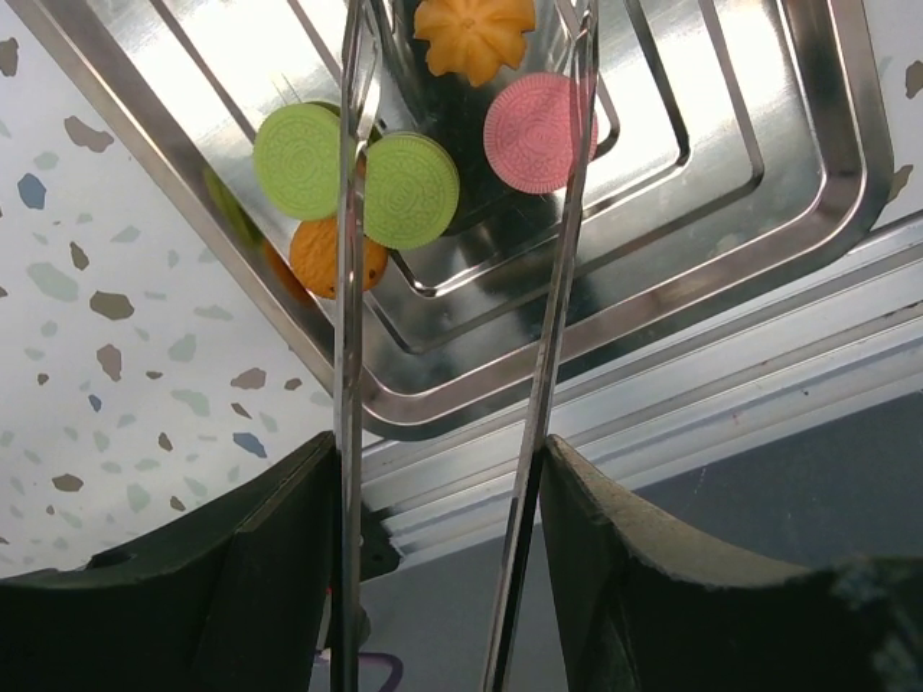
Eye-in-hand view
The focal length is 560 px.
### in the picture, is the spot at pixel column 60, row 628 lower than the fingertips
yes

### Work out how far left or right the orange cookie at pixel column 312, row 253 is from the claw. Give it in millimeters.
left 60 mm

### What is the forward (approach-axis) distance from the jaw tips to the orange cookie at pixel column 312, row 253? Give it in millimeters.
113 mm

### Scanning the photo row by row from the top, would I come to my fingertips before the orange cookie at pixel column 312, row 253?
no

